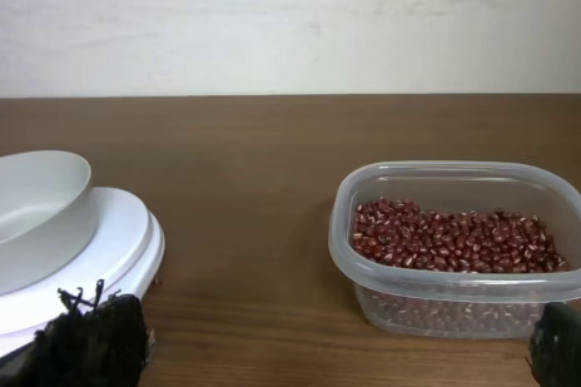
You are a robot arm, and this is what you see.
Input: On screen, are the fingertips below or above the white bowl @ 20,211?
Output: below
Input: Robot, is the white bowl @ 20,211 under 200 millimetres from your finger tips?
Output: no
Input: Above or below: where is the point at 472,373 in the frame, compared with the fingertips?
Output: below
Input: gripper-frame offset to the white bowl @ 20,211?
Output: left: 258 millimetres, down: 91 millimetres, forward: 203 millimetres
